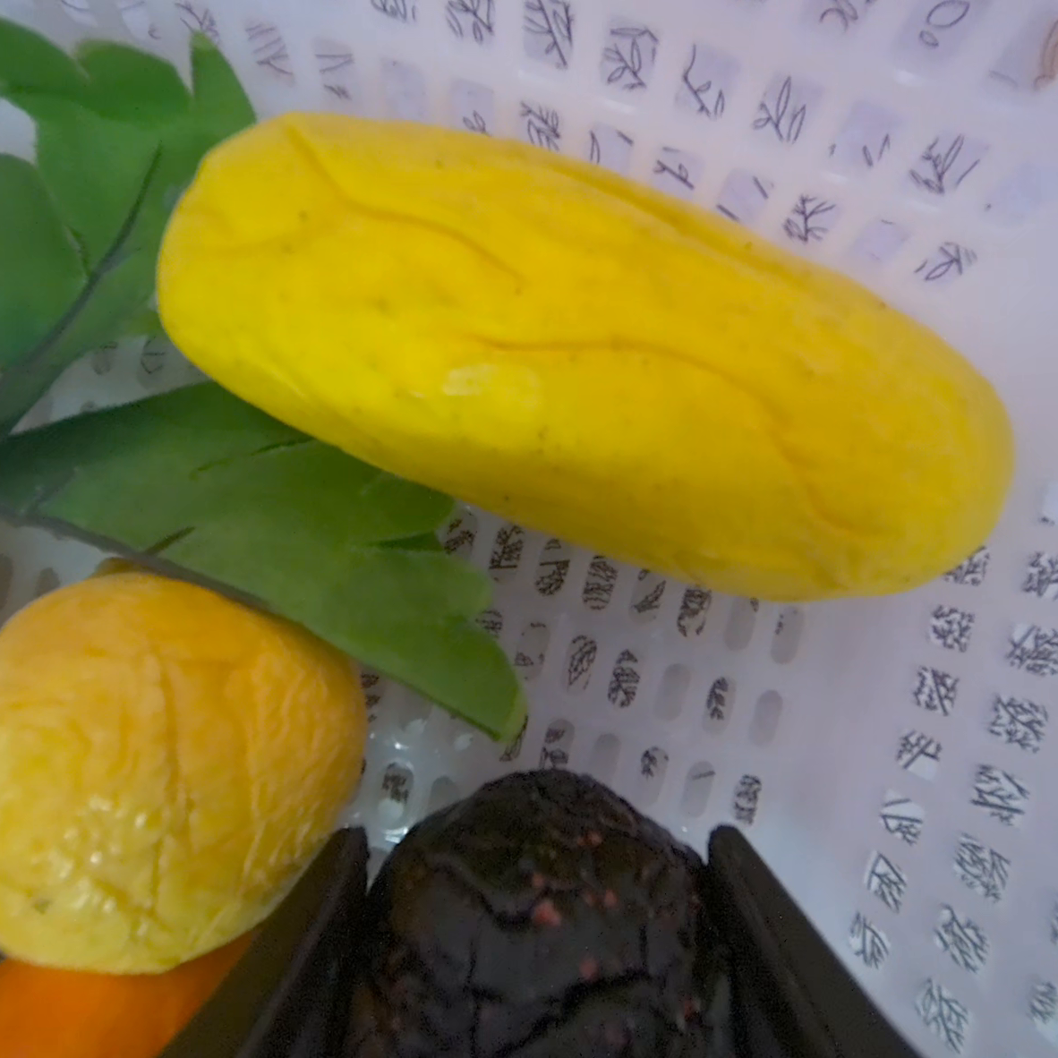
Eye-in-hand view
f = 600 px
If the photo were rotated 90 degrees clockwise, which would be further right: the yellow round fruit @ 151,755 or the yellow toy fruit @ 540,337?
the yellow toy fruit
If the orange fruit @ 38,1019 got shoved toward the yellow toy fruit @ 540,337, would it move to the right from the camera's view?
yes
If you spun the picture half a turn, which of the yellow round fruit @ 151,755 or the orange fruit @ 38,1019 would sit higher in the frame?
the orange fruit
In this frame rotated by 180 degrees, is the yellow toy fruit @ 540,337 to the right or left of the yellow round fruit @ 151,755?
left
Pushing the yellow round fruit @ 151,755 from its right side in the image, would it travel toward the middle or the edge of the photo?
the edge
